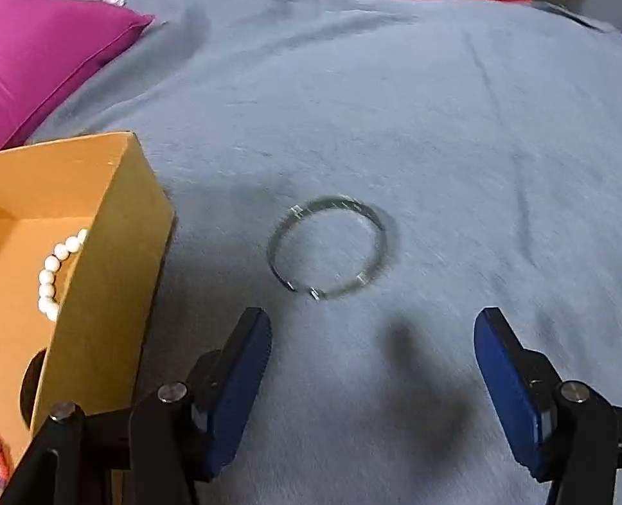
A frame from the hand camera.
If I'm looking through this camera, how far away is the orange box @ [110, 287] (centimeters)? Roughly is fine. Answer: 15 cm
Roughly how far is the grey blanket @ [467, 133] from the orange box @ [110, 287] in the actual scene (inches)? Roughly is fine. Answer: 9 in
